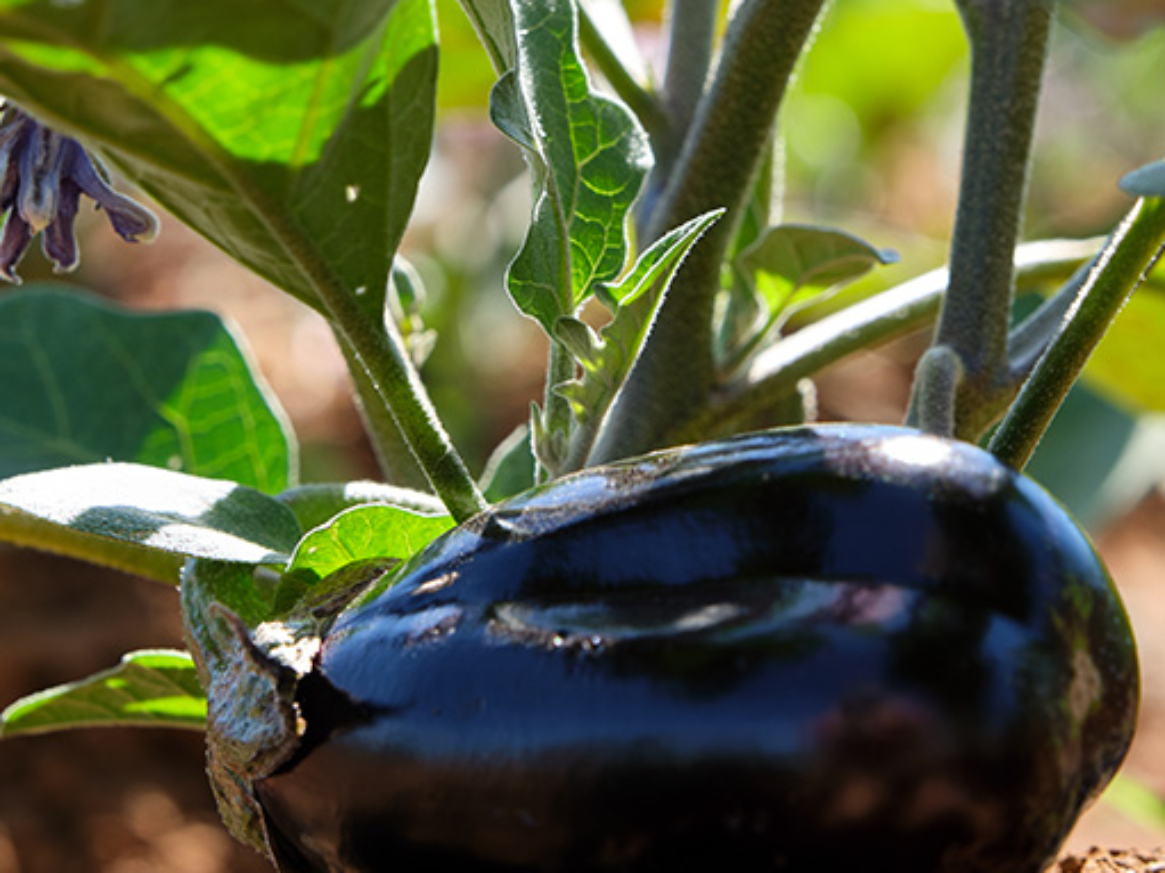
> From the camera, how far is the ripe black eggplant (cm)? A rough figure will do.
~47 centimetres
